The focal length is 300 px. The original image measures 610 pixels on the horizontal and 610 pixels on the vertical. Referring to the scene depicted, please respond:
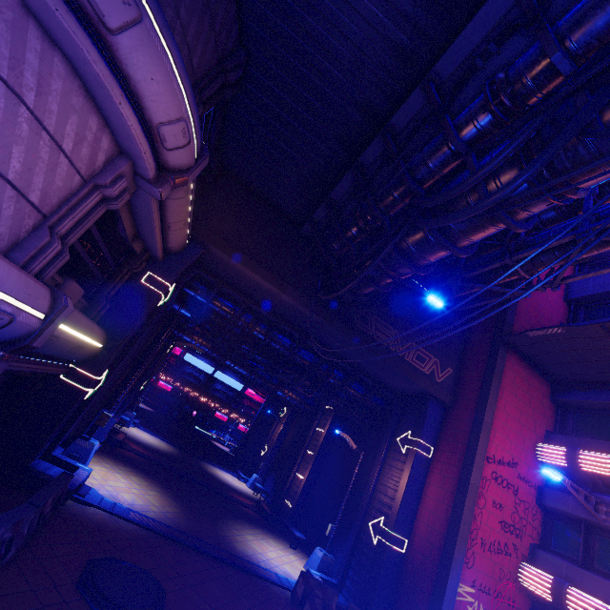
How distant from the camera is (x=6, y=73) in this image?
435 centimetres

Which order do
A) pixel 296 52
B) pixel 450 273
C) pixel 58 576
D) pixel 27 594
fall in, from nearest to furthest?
pixel 27 594 → pixel 58 576 → pixel 296 52 → pixel 450 273

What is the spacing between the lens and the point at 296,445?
84.7ft

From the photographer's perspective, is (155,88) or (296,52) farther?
(296,52)

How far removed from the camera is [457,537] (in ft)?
35.7

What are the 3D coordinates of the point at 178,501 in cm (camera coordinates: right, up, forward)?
(-580, -904, 1402)

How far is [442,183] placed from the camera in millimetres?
8180

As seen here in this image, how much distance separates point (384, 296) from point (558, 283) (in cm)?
663

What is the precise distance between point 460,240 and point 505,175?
75.7 inches

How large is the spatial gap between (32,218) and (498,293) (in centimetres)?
1867

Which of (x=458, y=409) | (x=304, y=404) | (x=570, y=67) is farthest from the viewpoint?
(x=304, y=404)

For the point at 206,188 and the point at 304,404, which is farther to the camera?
the point at 304,404

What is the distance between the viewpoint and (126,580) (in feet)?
23.3

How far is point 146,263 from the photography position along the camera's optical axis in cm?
1097

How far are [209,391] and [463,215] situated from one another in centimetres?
4505

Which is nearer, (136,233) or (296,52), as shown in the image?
(296,52)

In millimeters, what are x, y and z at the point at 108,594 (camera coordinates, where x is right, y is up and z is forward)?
(-4152, -6102, 6434)

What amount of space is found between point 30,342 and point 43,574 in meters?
4.89

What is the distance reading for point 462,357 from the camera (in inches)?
623

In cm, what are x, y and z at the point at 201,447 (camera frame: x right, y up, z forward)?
(-1116, -1537, 3291)

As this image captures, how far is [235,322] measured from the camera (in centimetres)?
1581

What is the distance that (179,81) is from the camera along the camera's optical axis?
576 centimetres

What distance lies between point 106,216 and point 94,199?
77.5 inches
